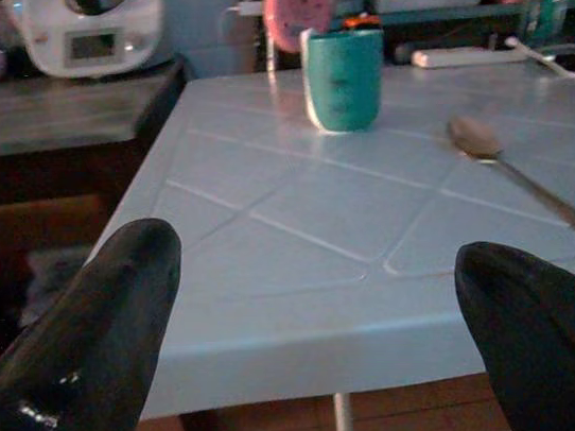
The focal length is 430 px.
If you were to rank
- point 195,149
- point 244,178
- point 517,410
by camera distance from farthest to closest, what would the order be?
point 195,149 → point 244,178 → point 517,410

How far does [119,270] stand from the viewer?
7.5 centimetres

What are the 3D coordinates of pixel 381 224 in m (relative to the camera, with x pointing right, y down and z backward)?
(0.062, 0.006, -0.286)

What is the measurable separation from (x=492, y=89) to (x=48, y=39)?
33.29 inches

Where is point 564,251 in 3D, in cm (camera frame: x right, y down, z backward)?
(15.8, 2.0, -24.4)

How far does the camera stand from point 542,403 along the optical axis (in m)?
0.070

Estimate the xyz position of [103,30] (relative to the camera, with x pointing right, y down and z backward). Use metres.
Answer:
(-0.378, -0.380, -0.889)

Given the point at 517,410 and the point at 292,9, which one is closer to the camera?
the point at 517,410

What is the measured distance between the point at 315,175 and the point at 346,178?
0.027 meters

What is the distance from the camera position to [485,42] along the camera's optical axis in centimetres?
75.9

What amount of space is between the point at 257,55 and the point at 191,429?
0.824 meters

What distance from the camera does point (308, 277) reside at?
0.242 meters

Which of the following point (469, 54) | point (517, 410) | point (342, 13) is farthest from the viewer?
point (342, 13)

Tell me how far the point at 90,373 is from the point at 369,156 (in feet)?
1.175

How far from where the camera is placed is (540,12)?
78.5 cm

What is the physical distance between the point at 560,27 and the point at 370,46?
0.600 meters

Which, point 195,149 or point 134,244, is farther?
point 195,149

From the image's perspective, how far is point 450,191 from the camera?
319 millimetres

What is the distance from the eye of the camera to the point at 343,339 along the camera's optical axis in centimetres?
20.7

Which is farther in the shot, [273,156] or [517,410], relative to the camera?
[273,156]

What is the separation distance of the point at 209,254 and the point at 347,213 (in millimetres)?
100

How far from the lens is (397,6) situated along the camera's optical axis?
845mm

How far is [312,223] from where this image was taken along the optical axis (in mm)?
294
